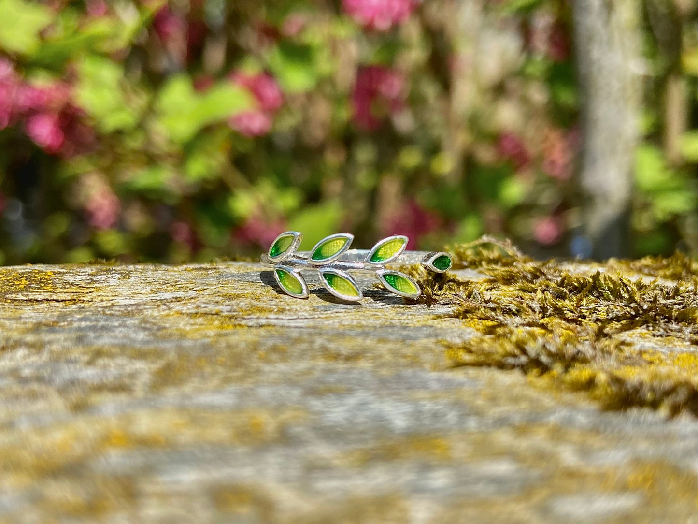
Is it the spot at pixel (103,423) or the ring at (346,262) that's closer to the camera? the spot at pixel (103,423)
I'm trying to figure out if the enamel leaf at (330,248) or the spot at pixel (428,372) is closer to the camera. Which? the spot at pixel (428,372)
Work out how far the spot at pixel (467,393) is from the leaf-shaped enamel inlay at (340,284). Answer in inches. approx. 1 in
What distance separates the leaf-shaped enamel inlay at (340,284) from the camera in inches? approx. 4 in
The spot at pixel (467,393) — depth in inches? approx. 3 in
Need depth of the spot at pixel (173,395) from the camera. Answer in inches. approx. 3 in
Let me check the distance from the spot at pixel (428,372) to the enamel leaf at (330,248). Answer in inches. approx. 1 in
